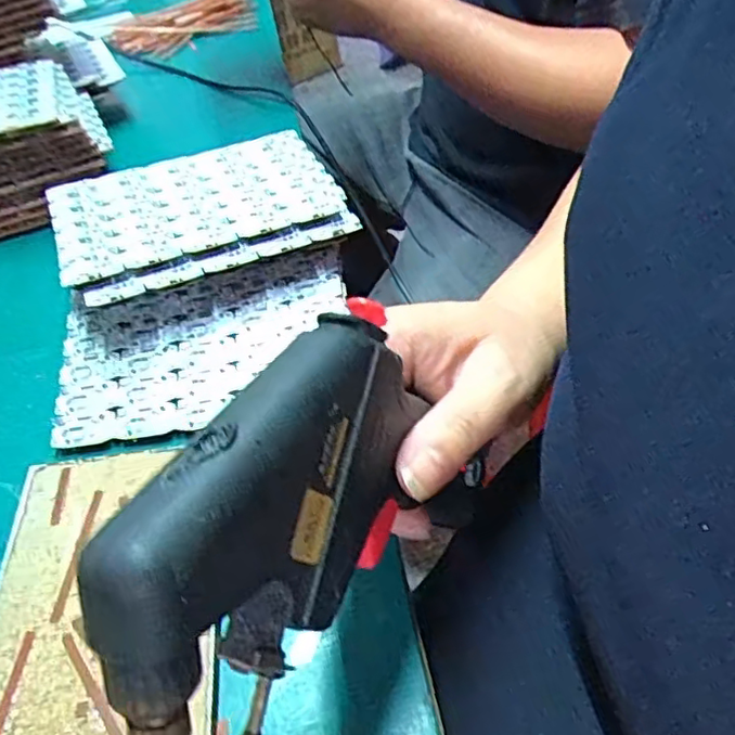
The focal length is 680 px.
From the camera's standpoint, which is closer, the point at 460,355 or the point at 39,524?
the point at 460,355

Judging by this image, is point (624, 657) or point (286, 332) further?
point (286, 332)

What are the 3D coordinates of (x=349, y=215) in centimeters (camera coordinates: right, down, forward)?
(-1.0, -8.5, 38.0)

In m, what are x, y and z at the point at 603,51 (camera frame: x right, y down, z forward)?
(0.177, -0.237, 0.514)

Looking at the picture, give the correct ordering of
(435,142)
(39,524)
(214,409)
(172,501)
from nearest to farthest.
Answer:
1. (172,501)
2. (39,524)
3. (214,409)
4. (435,142)

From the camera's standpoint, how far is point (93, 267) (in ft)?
1.148

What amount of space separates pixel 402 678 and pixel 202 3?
75.5 cm

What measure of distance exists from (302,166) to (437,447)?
10.62 inches

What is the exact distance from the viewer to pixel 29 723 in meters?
0.237

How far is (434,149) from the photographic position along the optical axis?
0.725m

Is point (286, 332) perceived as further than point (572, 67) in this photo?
No

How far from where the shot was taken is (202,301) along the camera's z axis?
37.6 centimetres

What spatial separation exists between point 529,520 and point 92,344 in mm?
245

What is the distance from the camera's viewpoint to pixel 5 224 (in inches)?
18.78

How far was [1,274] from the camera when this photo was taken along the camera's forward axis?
0.454 metres

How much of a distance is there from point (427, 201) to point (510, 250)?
14.9 cm

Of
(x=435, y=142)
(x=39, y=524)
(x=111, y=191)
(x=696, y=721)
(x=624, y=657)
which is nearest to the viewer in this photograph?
(x=696, y=721)

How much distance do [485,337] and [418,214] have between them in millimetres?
555

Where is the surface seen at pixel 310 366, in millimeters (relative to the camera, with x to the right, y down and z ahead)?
(-15, 0, 177)

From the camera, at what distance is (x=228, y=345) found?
14.18 inches

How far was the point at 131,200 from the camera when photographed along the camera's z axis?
39.9cm

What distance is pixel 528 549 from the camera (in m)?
0.249

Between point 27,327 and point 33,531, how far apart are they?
155 mm
